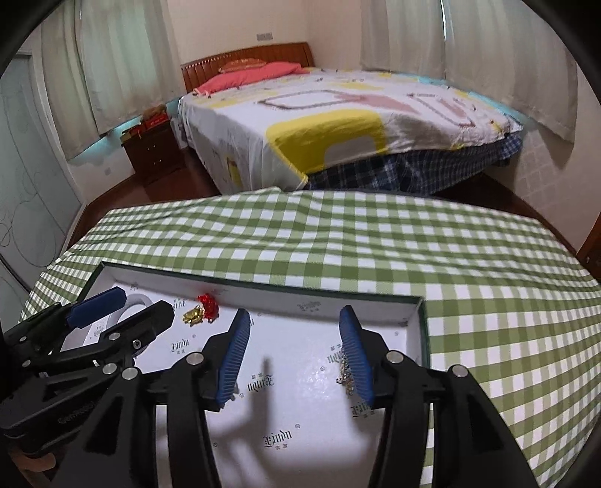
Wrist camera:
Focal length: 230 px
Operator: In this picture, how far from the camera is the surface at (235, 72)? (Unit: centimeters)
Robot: 138.2 cm.
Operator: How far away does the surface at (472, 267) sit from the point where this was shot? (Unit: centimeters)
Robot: 18.5 cm.
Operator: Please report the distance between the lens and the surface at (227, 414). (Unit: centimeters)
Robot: 12.7 cm.
